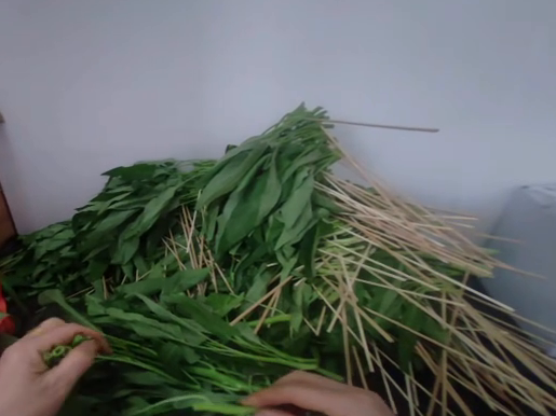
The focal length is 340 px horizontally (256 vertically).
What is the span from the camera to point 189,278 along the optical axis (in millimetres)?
491

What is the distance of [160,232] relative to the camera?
1.844 ft

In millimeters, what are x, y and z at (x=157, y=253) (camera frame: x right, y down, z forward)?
(-203, 103, 558)

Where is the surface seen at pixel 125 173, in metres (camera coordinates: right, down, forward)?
(-0.268, -0.089, 0.580)

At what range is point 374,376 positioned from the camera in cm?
42.6

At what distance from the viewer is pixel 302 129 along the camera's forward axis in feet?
1.719

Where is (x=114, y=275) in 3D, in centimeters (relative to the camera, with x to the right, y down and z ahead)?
(-27.2, 15.3, 52.2)

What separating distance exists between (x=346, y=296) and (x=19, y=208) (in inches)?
28.02

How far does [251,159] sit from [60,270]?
425 mm

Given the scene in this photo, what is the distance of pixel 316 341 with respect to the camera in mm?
472

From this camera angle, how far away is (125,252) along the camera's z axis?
519mm

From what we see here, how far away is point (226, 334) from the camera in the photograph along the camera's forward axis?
1.239ft

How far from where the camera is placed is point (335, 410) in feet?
0.766

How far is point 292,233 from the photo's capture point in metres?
0.444
